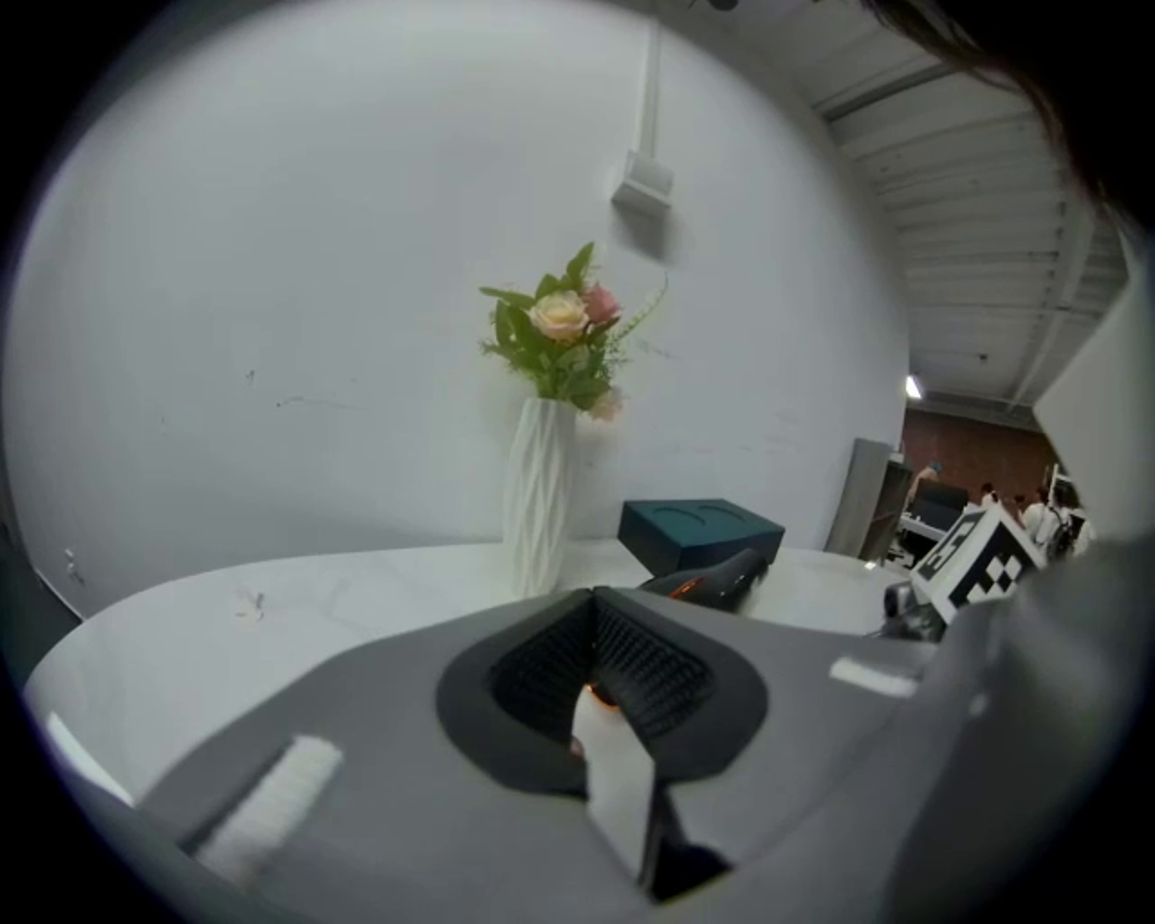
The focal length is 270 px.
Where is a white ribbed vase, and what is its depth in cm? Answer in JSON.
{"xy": [538, 498], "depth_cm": 23.9}
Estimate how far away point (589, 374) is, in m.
0.238
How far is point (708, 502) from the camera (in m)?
0.468
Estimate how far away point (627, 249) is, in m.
0.345
